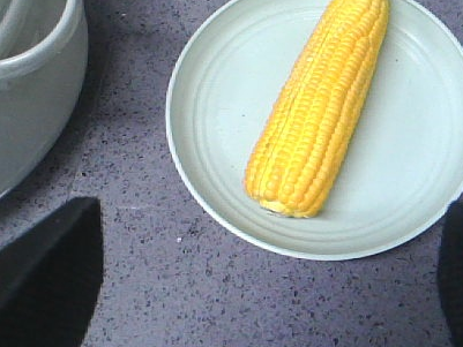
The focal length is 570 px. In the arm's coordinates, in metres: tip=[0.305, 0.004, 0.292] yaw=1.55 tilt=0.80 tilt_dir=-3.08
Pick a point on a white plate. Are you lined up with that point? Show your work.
White plate: at (416, 145)
Spot straight below the gripper: (302, 318)
Gap right in the picture ~ 0.073 m
Gap up in the picture ~ 0.102 m
Picture right, in the arm's axes = (cos(yaw), sin(yaw)) = (cos(1.55), sin(1.55)) = (0.021, 1.000)
Picture up, in the arm's axes = (-sin(yaw), cos(yaw)) = (-1.000, 0.021)
Move = gap right * picture right + gap up * picture up = 0.073 * (0.021, 1.000) + 0.102 * (-1.000, 0.021) = (-0.100, 0.075) m
Target = tip + move = (0.305, 0.004) + (-0.100, 0.075) = (0.205, 0.079) m
Distance to move = sqrt((-0.100)**2 + 0.075**2) = 0.125 m
Lined up (within 0.02 m)? 0.125 >= 0.02, so no
